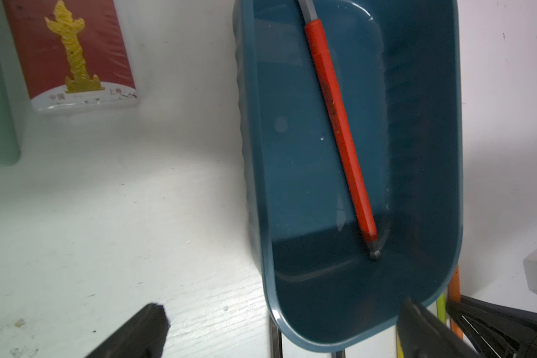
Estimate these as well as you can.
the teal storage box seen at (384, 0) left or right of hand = Right.
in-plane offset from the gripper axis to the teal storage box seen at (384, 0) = Right by 3 inches, up by 5 inches.
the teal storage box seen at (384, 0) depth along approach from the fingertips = 7 inches.
